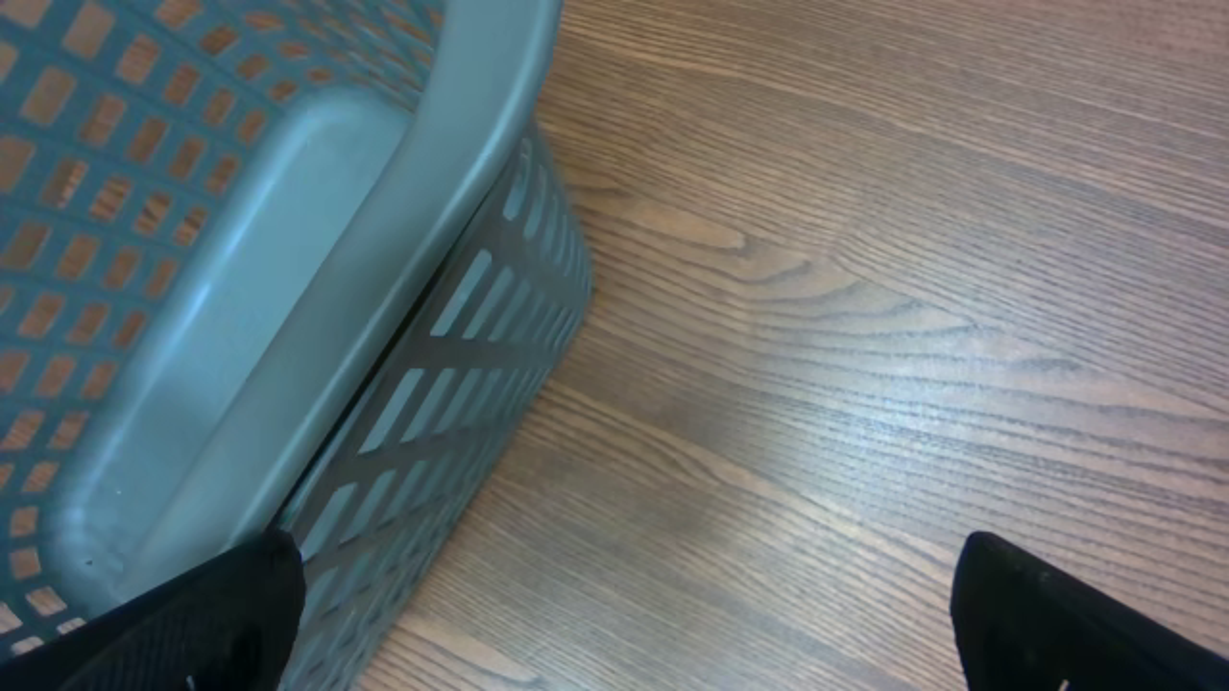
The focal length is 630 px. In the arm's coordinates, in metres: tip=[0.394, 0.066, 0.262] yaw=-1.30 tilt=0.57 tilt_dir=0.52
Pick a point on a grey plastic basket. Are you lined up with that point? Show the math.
Grey plastic basket: at (296, 258)
Where the gripper would land: (689, 451)
Error right in the image ≈ -0.246 m
Error up in the image ≈ 0.118 m
Image right, in the arm's axes = (cos(yaw), sin(yaw)) = (cos(-1.30), sin(-1.30)) = (0.267, -0.964)
Image up, in the arm's axes = (-sin(yaw), cos(yaw)) = (0.964, 0.267)
Move = error right * image right + error up * image up = -0.246 * (0.267, -0.964) + 0.118 * (0.964, 0.267) = (0.048, 0.269) m
New position = tip + move = (0.394, 0.066) + (0.048, 0.269) = (0.442, 0.335) m
Length of the move = sqrt(0.048^2 + 0.269^2) = 0.273 m
Lined up (within 0.02 m)? 0.273 >= 0.02, so no
